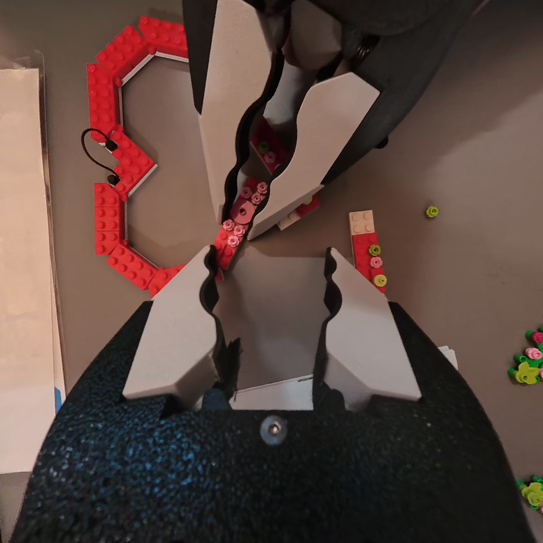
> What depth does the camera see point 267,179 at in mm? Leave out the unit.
161
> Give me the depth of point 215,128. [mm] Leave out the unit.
107
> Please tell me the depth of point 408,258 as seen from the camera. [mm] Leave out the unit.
161
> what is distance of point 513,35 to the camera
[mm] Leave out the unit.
159
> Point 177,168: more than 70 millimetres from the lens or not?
Yes.
